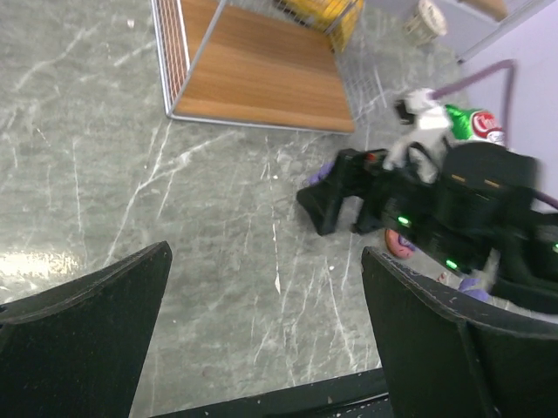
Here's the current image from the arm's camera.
### What depth would a depth sensor at the camera report for point <223, 273>, in cm?
about 37.8 cm

### Point <487, 212>: more than 50 cm from the lens or not?
no

### dist point <77, 134> to point <431, 323>, in cm?
about 37.0 cm

### What's the camera depth reading for point <77, 134>, in cm?
about 34.2 cm

